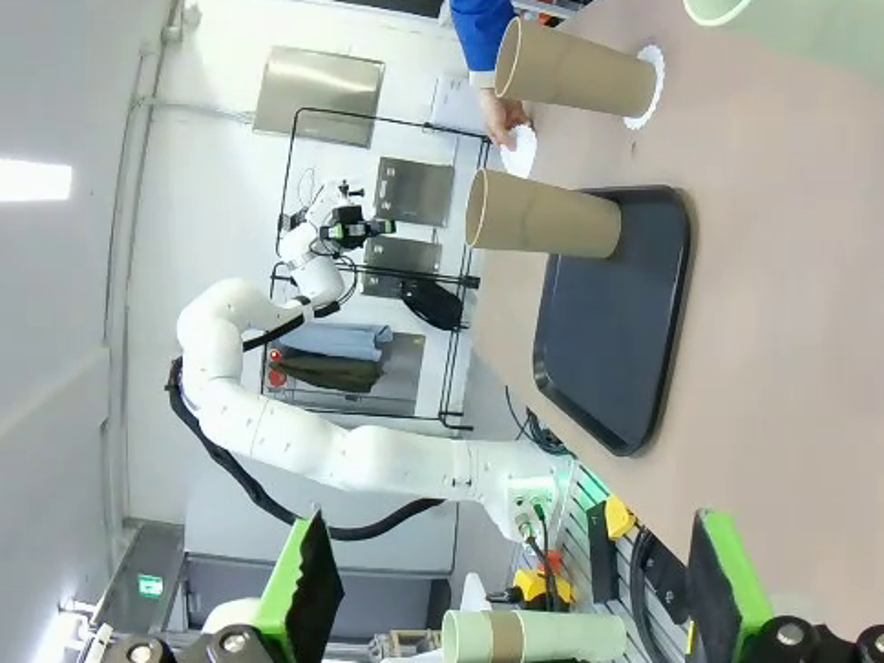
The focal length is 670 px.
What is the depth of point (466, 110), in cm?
420.9
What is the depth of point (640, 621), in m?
0.82
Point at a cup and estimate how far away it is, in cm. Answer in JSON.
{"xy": [514, 212], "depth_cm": 65.8}
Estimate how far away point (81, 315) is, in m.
3.16
